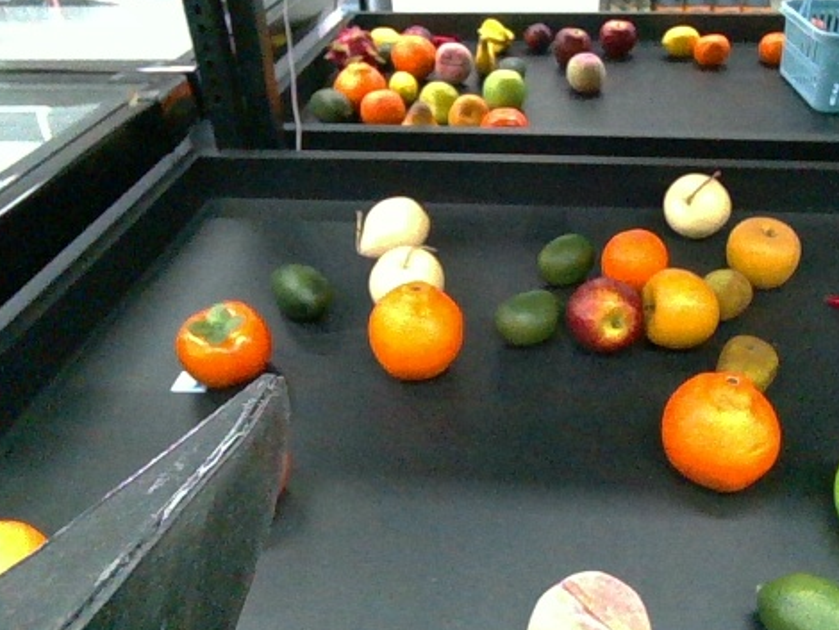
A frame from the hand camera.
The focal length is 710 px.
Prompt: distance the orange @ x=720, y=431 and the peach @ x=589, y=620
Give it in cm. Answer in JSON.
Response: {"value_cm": 19.4}

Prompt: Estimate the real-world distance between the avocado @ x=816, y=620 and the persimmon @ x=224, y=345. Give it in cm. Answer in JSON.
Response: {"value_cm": 55.4}

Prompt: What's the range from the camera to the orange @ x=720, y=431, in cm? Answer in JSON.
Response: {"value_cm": 58.0}

